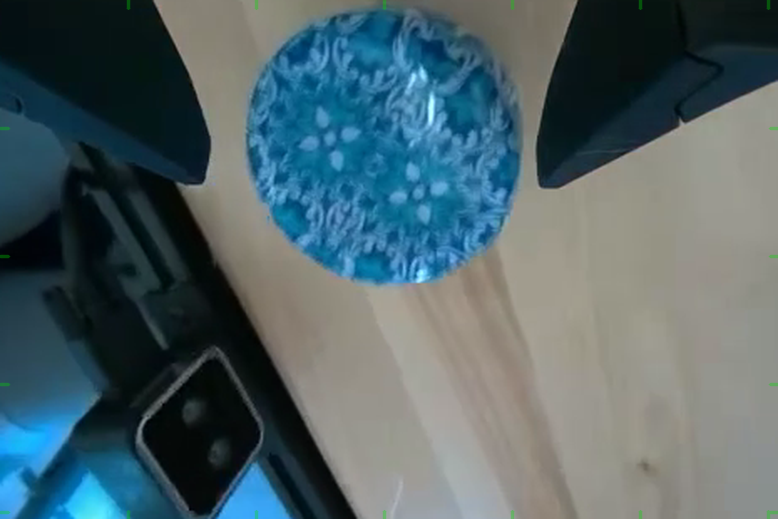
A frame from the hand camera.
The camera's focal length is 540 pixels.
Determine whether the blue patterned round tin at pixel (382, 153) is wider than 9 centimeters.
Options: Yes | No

No

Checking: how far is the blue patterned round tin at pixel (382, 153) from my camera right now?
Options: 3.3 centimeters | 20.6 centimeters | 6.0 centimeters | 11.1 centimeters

11.1 centimeters

